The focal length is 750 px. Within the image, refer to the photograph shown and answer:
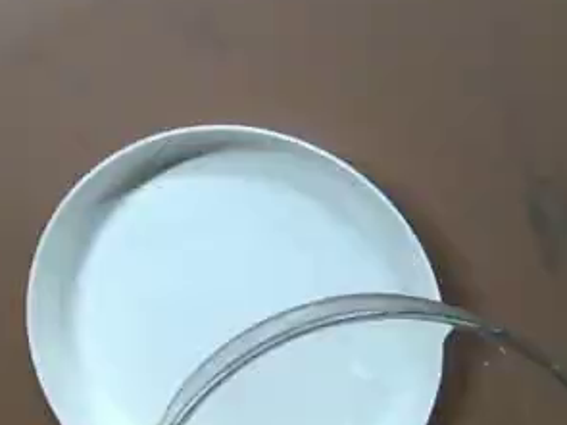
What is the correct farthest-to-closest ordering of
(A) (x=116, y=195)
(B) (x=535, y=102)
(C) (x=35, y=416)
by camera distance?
(C) (x=35, y=416), (A) (x=116, y=195), (B) (x=535, y=102)

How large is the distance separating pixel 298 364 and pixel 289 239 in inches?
2.25

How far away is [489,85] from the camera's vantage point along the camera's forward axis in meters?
0.30

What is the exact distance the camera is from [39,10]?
0.32 metres

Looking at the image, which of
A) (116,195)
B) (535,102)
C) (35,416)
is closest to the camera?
(535,102)

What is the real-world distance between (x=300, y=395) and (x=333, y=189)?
0.10 metres

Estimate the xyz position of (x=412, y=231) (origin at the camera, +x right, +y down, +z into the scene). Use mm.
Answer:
(49, 8, 300)

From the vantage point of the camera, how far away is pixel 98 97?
324mm

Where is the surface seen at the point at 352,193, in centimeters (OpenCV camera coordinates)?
(2.7, -0.7, 30.7)

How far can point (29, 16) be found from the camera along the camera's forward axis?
0.32 metres

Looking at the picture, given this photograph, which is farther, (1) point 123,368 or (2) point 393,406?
(1) point 123,368

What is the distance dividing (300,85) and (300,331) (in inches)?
4.08

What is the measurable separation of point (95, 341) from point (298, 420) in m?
0.10

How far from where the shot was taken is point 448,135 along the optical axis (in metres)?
0.31

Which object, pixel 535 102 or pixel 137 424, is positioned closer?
pixel 535 102

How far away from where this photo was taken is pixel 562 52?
0.981 ft

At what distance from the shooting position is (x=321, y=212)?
318 millimetres

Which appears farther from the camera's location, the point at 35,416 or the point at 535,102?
the point at 35,416

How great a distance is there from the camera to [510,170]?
1.015 ft

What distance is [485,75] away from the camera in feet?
1.00

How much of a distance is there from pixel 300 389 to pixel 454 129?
12.9 centimetres

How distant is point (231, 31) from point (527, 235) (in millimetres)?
146

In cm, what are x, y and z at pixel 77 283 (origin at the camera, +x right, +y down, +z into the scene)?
(-9.6, 3.3, 33.9)
